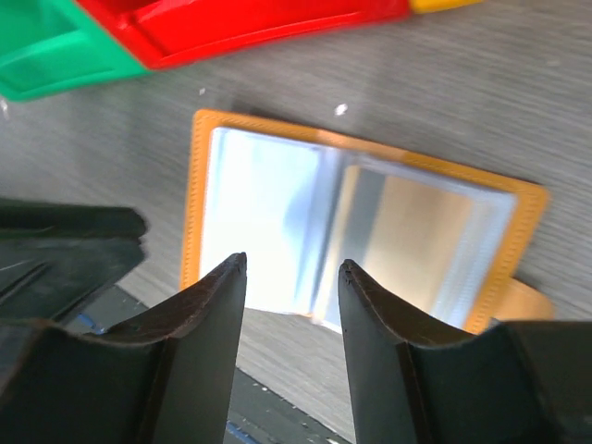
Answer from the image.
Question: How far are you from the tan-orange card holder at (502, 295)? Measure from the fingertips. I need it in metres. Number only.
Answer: 0.093

